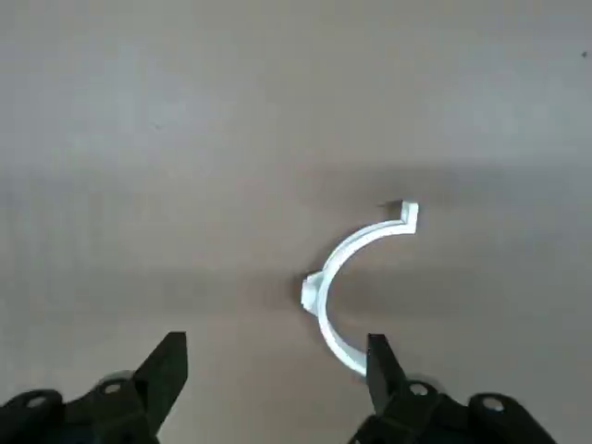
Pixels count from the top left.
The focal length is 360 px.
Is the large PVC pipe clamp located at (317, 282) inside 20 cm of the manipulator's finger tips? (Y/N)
Y
